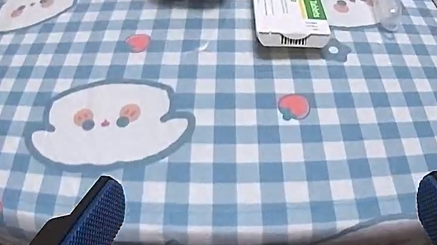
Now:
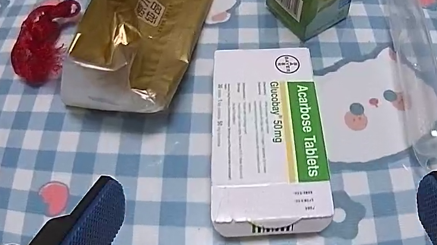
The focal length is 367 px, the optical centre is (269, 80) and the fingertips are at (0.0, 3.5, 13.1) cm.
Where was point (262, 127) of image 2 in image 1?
out of view
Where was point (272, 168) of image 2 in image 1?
[291, 11]
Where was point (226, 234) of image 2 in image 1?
[264, 43]
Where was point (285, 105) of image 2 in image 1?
out of view
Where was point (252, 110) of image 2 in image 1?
out of view
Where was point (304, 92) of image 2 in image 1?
out of view
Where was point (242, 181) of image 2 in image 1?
[274, 15]
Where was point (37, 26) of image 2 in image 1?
out of view
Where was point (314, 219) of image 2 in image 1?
[319, 35]
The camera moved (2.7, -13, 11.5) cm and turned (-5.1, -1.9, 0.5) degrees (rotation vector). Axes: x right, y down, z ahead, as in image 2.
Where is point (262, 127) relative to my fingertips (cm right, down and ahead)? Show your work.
In image 1: out of view, so can't triangulate
Depth by eye ≈ 19.8 cm
Right of the camera = (x − centre x) × depth / focal length = (262 − 269) × 19.8 / 367 = -0.4 cm
Down from the camera = (y − centre y) × depth / focal length = (127 − 80) × 19.8 / 367 = 2.5 cm
Offset = (right, down, depth) − fingertips = (-0.4, 2.5, 19.8) − (0.0, 3.5, 13.1) = (-0.4, -1.0, 6.7) cm
Would the fingertips close on that exact spot? no
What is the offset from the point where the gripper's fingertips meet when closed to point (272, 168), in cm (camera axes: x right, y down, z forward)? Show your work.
In image 1: (291, 11)
Lens distortion: small
Corrected for the turn = (291, 11) rotated by (5.1, 1.9, -0.5) degrees = (303, -24)
Disparity in y = -24 − 168 = -192 px
Pixels from centre = -24 − 80 = -104 px
Depth = (focal length × move down − pixels from centre × move ahead) / disparity = (367 × (-13) − (-104) × 11.5) / (-192) = (-4771 − (-1196)) / (-192) = -3575 / (-192) = 18.6 cm
Right of the camera = (x − centre x) × depth / focal length = (272 − 269) × 18.6 / 367 = 0.2 cm
Down from the camera = (y − centre y) × depth / focal length = (168 − 80) × 18.6 / 367 = 4.5 cm
Offset = (right, down, depth) − fingertips = (0.2, 4.5, 18.6) − (0.0, 3.5, 13.1) = (0.2, 1.0, 5.5) cm
Would the fingertips close on that exact spot? no
